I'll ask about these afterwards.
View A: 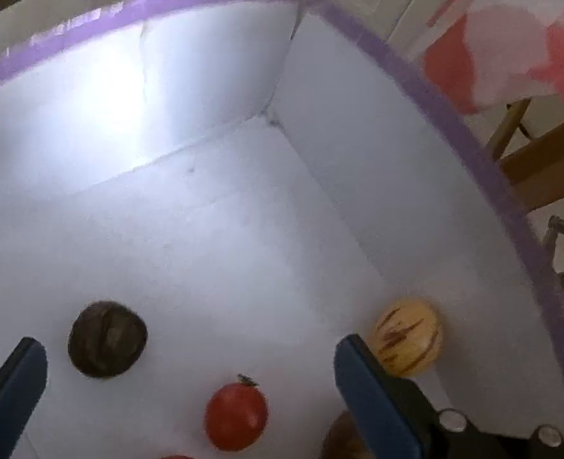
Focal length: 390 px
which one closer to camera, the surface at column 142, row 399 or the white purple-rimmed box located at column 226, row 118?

The surface at column 142, row 399.

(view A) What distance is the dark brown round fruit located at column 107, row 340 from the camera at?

16.7 cm.

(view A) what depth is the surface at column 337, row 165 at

23.7 cm.

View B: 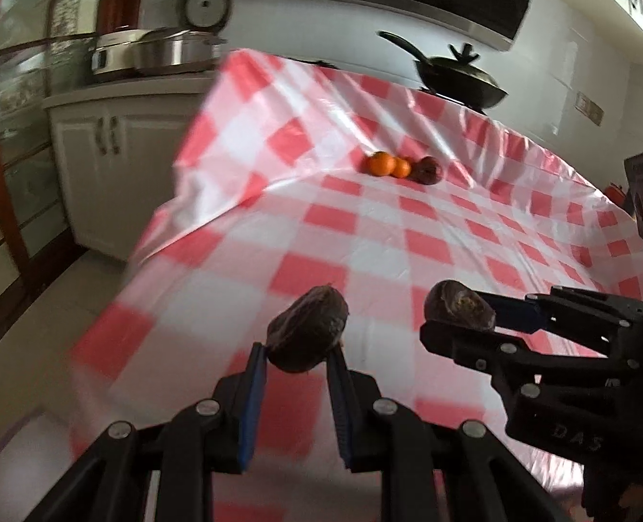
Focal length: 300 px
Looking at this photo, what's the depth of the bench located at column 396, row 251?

29.4 cm.

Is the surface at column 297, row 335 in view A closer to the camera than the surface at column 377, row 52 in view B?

Yes.

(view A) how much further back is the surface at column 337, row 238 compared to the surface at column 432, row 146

7.3 cm.

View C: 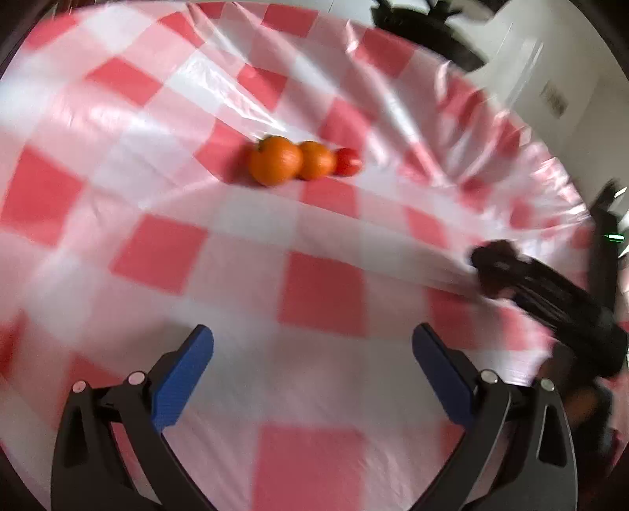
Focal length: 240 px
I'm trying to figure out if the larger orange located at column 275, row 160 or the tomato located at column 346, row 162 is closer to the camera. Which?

The larger orange.

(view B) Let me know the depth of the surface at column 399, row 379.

17.3 cm.

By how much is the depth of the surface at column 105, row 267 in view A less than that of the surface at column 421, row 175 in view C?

8.9 cm.

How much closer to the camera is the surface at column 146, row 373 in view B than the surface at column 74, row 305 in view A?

5.1 cm.

